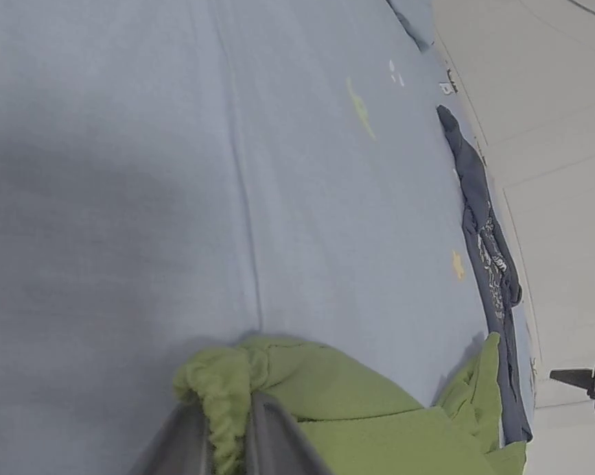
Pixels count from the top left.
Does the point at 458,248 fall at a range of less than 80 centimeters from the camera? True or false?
True.
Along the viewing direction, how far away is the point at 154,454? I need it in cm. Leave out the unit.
6.4
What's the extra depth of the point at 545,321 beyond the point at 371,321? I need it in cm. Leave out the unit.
67.9
